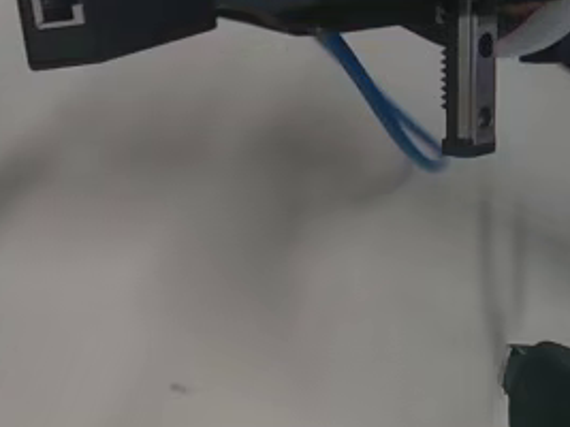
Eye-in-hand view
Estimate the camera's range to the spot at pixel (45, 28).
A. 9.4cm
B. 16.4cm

B.

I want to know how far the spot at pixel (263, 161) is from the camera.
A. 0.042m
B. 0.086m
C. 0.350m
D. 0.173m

C.

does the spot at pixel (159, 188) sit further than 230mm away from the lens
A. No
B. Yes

B.

